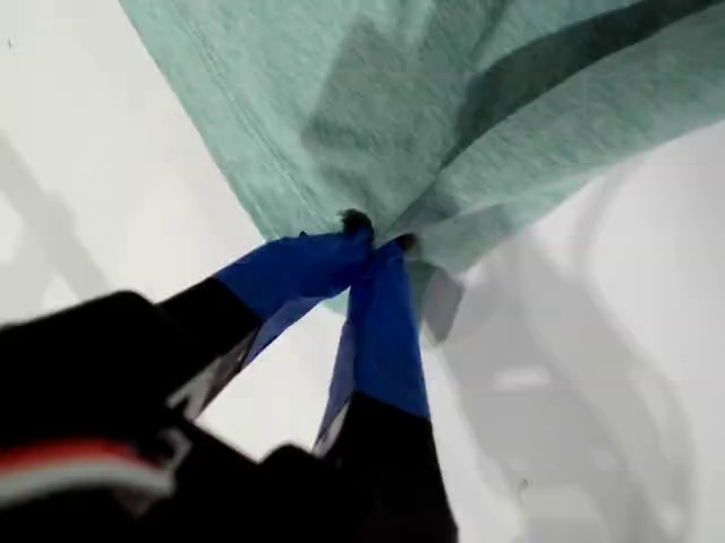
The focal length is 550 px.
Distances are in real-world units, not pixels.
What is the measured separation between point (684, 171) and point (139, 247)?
22.5cm

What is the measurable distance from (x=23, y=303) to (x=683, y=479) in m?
0.35

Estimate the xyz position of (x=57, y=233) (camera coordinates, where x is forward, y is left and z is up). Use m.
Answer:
(0.293, 0.157, 0.020)

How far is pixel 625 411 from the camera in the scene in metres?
0.19

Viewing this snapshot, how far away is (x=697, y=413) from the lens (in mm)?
180

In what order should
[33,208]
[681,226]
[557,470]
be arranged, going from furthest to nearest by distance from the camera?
[33,208] → [557,470] → [681,226]

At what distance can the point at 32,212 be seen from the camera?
293 mm

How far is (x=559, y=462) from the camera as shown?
21.3 centimetres

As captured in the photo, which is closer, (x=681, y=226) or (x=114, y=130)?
(x=681, y=226)

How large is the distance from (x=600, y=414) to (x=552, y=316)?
0.04m

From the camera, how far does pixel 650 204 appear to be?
6.25 inches

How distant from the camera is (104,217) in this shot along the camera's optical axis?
270 millimetres

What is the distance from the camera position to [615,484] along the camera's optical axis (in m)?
0.21

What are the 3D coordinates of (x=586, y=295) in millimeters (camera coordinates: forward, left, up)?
(179, -73, -8)

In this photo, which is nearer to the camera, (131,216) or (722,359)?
(722,359)

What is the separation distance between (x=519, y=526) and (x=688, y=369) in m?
0.11

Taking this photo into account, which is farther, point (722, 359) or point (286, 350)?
point (286, 350)

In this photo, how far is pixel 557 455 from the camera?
21.2 centimetres

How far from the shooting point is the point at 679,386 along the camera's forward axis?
0.18 metres

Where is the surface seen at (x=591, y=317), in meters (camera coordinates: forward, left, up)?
(0.181, -0.076, -0.015)

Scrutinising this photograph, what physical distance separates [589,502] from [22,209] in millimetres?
304

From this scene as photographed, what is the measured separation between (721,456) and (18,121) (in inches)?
12.57

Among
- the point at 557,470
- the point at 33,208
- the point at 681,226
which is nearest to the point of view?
the point at 681,226
